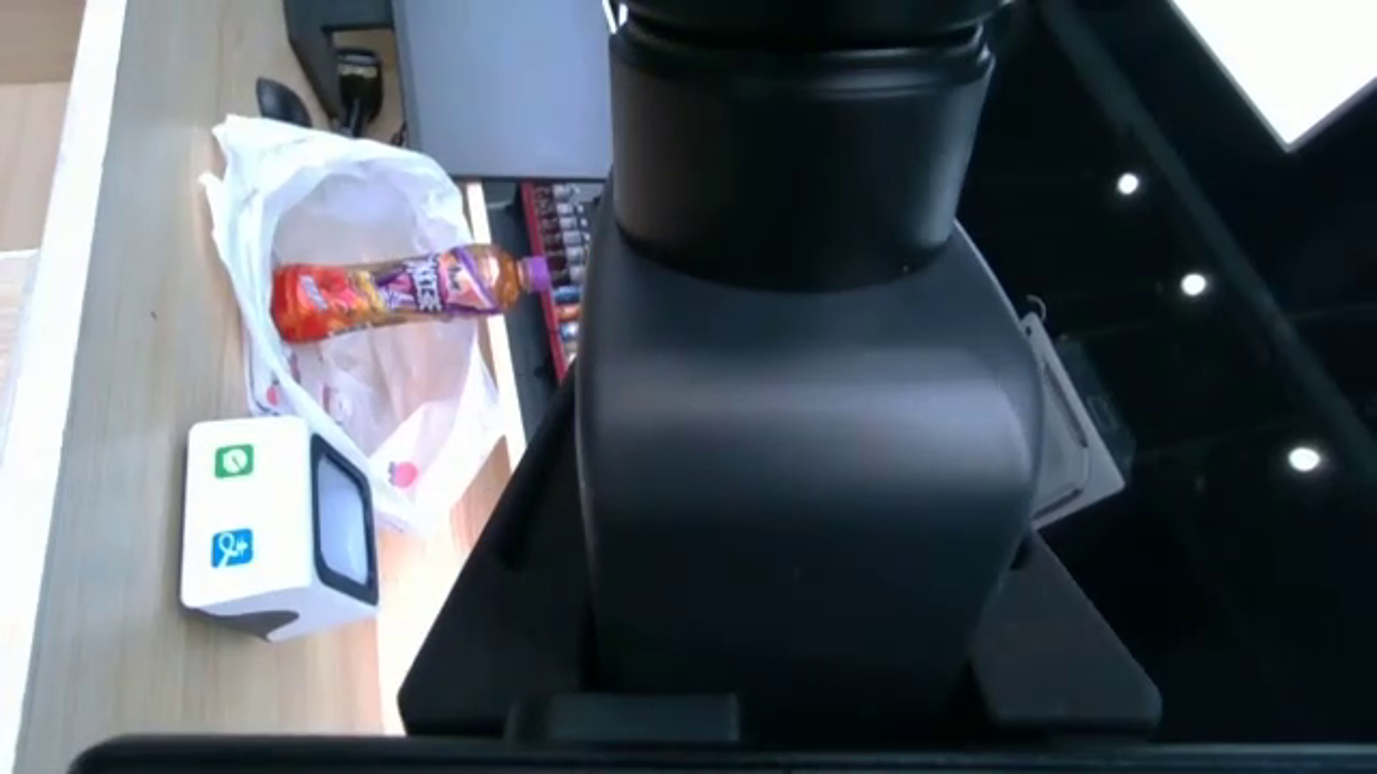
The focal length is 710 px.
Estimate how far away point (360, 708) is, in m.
0.556
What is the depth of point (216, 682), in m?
0.348
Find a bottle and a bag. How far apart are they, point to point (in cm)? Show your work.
Bottle: pixel (465, 280), depth ≈ 59.2 cm
Bag: pixel (379, 405), depth ≈ 71.8 cm
Gap across the image ≈ 16.6 cm
Depth gap = 71.8 - 59.2 = 12.6 cm
Straight-line distance = sqrt(gap across the image^2 + depth gap^2) = sqrt(16.6^2 + 12.6^2) = 20.8 cm
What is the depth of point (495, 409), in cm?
68.5
